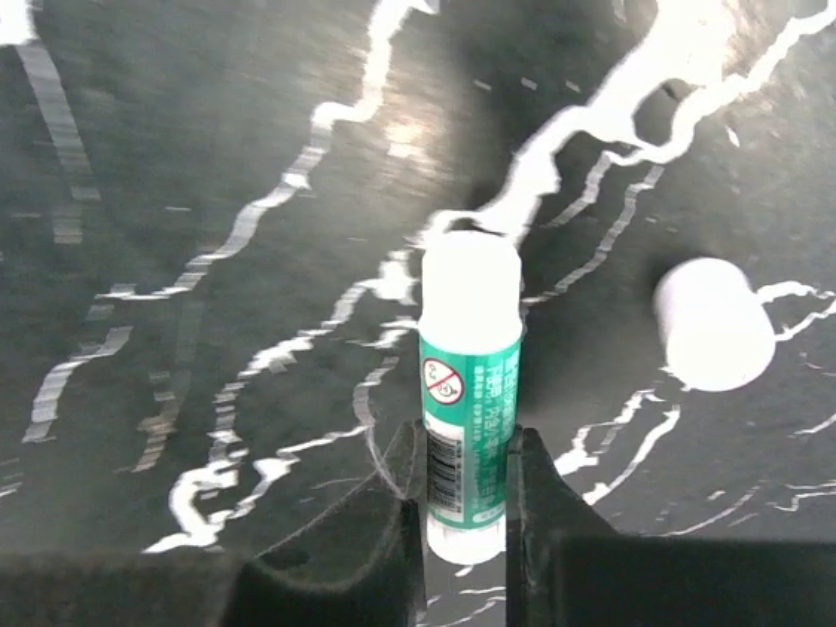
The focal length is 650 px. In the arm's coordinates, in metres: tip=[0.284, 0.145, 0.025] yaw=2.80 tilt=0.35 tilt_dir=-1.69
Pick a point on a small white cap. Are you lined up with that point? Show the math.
Small white cap: at (710, 312)
Going straight down, the gripper lands at: (480, 408)
Error right in the image ≈ 0.047 m
Error up in the image ≈ 0.036 m
Image right, in the arm's axes = (cos(yaw), sin(yaw)) = (cos(2.80), sin(2.80)) = (-0.942, 0.335)
Image up, in the arm's axes = (-sin(yaw), cos(yaw)) = (-0.335, -0.942)
Move = error right * image right + error up * image up = 0.047 * (-0.942, 0.335) + 0.036 * (-0.335, -0.942) = (-0.056, -0.018) m
Goal = tip + move = (0.284, 0.145) + (-0.056, -0.018) = (0.228, 0.127) m
Length of the move = sqrt((-0.056)^2 + (-0.018)^2) = 0.059 m
Lined up (within 0.02 m)? 0.059 >= 0.02, so no
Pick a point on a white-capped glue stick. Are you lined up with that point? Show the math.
White-capped glue stick: at (469, 271)
Going straight down, the gripper lands at: (480, 408)
Error right in the image ≈ 0.002 m
Error up in the image ≈ 0.048 m
Image right, in the arm's axes = (cos(yaw), sin(yaw)) = (cos(2.80), sin(2.80)) = (-0.942, 0.335)
Image up, in the arm's axes = (-sin(yaw), cos(yaw)) = (-0.335, -0.942)
Move = error right * image right + error up * image up = 0.002 * (-0.942, 0.335) + 0.048 * (-0.335, -0.942) = (-0.018, -0.045) m
Goal = tip + move = (0.284, 0.145) + (-0.018, -0.045) = (0.266, 0.100) m
Length of the move = sqrt((-0.018)^2 + (-0.045)^2) = 0.048 m
Lined up (within 0.02 m)? 0.048 >= 0.02, so no
